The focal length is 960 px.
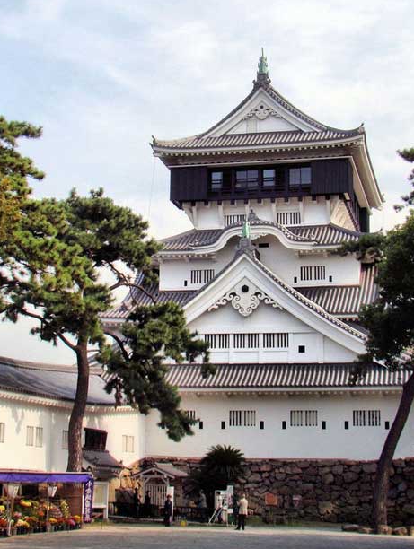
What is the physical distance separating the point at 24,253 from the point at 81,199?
4283mm

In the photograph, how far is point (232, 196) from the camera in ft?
166

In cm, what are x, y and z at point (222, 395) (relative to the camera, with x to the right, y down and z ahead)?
(66, 523, 4171)

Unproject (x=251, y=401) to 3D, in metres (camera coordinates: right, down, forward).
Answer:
(1.91, 5.52, 41.83)

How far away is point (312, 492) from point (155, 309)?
11821 mm

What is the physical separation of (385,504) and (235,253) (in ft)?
47.0

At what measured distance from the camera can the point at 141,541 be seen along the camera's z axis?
2551 centimetres

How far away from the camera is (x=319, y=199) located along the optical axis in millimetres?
49509

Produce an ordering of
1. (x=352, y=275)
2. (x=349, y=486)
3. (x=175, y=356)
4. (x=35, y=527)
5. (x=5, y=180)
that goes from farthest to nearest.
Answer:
(x=352, y=275) > (x=349, y=486) > (x=175, y=356) > (x=35, y=527) > (x=5, y=180)

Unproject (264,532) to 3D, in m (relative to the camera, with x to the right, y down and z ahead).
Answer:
(1.90, 8.51, 31.93)

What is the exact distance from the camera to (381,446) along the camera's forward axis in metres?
39.8

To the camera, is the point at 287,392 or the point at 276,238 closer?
the point at 287,392

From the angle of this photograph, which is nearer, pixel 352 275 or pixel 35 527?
pixel 35 527

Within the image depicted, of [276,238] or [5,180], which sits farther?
[276,238]

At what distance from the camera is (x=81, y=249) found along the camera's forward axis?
31.7 meters

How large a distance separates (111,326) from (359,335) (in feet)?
39.6

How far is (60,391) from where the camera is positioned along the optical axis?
128 ft

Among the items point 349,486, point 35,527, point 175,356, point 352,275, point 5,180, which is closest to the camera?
point 5,180

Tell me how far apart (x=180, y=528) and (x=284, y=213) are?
2200cm

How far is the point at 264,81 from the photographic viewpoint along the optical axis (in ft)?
167

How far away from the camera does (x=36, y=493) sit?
3198cm

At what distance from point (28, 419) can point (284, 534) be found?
33.2 feet

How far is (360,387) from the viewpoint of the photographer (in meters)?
39.6
